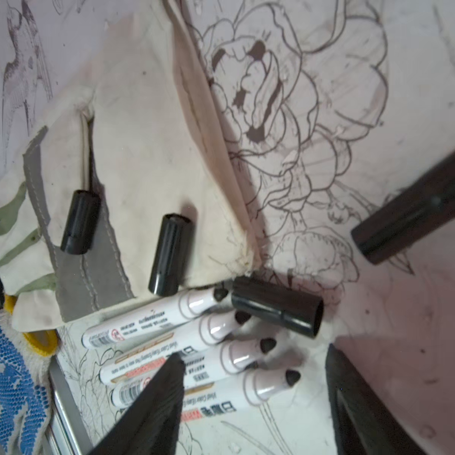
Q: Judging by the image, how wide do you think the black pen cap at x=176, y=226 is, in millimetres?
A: 14 mm.
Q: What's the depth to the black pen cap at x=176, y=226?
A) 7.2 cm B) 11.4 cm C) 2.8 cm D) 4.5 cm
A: B
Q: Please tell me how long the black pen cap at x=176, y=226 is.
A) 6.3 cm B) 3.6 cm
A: B
